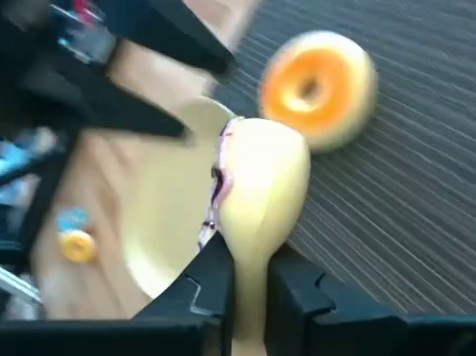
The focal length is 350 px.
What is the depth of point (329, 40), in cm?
23.7
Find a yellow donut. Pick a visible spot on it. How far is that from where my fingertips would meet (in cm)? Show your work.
Where the fingertips would meet: at (250, 251), depth ≈ 10.9 cm
Yellow donut: at (77, 243), depth ≈ 47.8 cm
Ahead = object depth - fingertip depth = 47.8 - 10.9 = 36.9 cm
Right of the fingertips ≈ -20.4 cm
Down from the fingertips ≈ 5.3 cm
Distance = √(ahead² + right² + down²) = √(36.9² + (-20.4)² + 5.3²) = 42.5 cm
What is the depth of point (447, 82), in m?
0.208
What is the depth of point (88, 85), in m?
0.131
